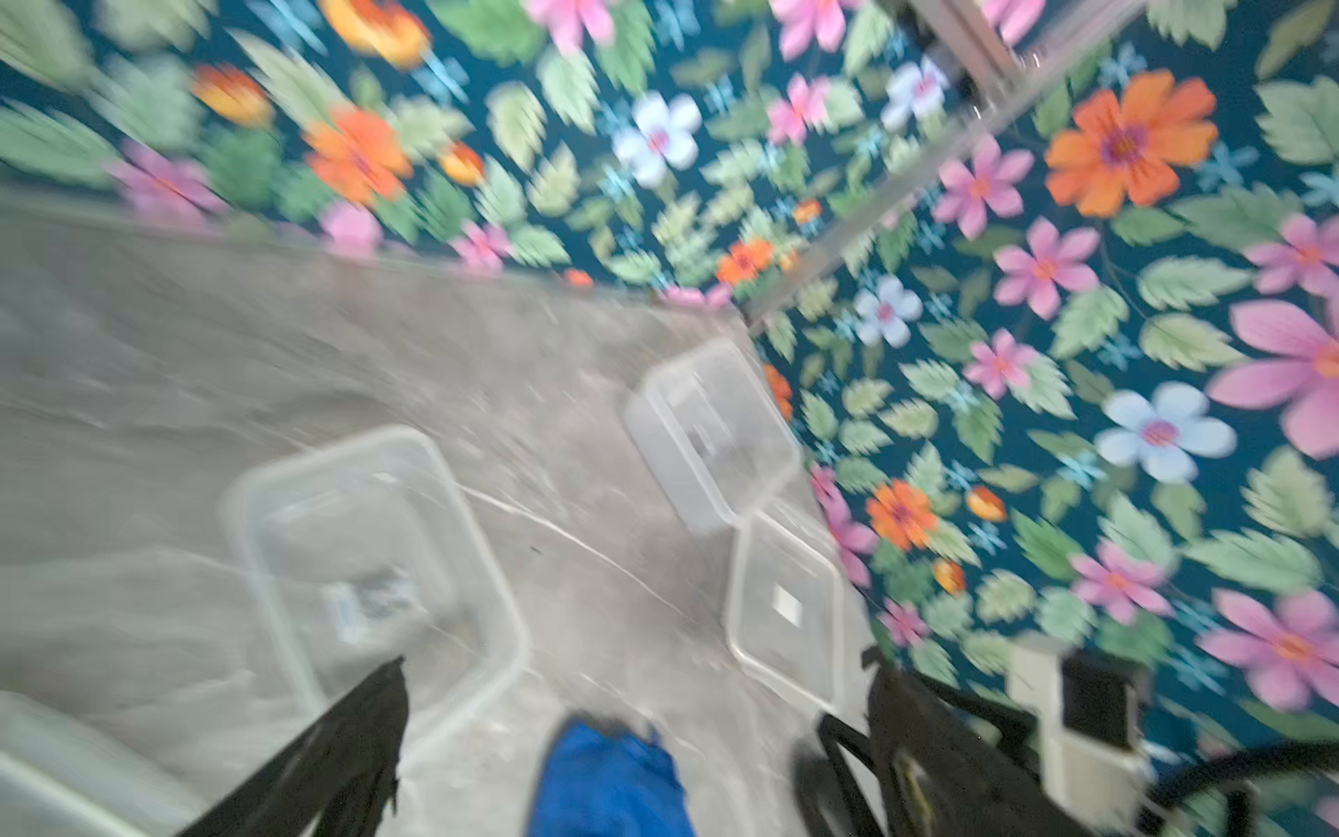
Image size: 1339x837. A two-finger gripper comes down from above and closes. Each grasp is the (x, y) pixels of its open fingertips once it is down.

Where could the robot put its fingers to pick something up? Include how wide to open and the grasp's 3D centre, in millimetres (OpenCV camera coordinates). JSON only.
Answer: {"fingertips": [[736, 472], [763, 520]], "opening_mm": 60, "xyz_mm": [118, 80, 540]}

